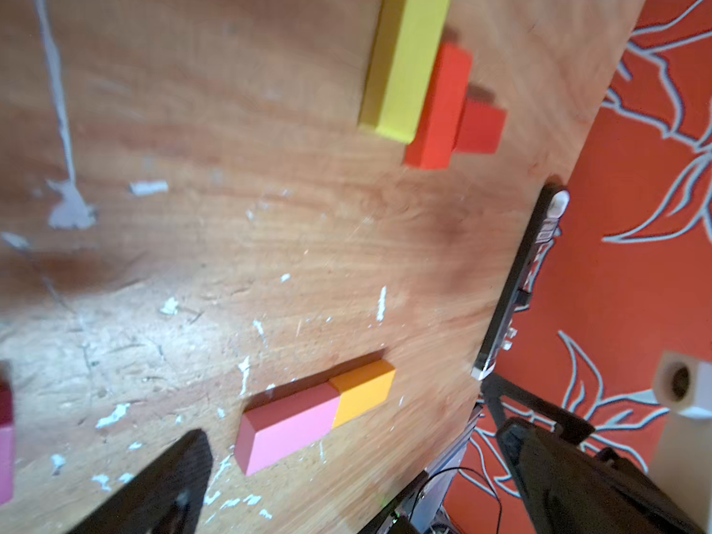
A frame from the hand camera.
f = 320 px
- Range to the point at column 278, row 323?
- 16.6 cm
- Is the point at column 379, row 251 less than 30 cm from the camera? True or false?
- true
- please estimate depth for the point at column 59, row 92
- 8.3 cm
- Compared with the point at column 105, row 492, is the point at column 673, row 371 closer to the camera? True or false?
- false
- From where the camera stands, is the point at column 662, row 417 or the point at column 331, row 67 closer?
- the point at column 331, row 67
- Distance, the point at column 105, row 492 to the point at column 278, row 323?
- 9.2 cm
- The point at column 662, row 417 from the point at column 331, row 67, distance?
- 63.9 cm
